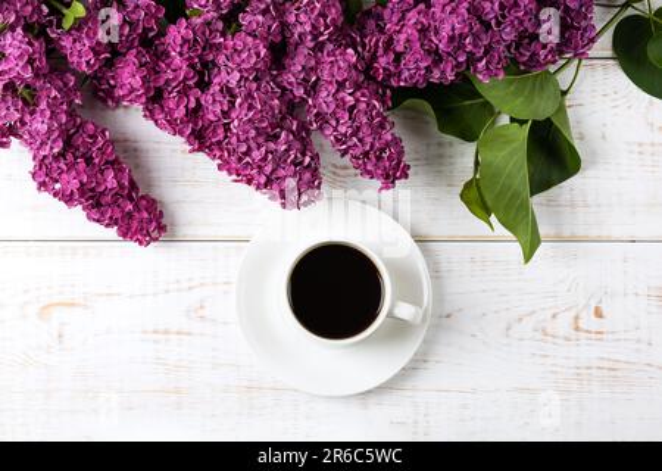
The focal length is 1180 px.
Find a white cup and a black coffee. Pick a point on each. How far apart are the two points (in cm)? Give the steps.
White cup: at (386, 293), depth ≈ 88.0 cm
Black coffee: at (336, 292), depth ≈ 88.9 cm
Offset in the image plane ≈ 3.7 cm
Depth offset = 88.9 − 88.0 = 0.9 cm
Straight-line distance = √(offset in the image plane² + depth offset²) = √(3.7² + 0.9²) = 3.8 cm
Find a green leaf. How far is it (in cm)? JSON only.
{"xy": [509, 183], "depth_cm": 87.4}
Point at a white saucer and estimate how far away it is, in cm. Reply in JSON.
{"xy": [300, 346], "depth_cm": 91.2}
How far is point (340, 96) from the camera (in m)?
0.858
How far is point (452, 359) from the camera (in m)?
0.945
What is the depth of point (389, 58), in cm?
86.1
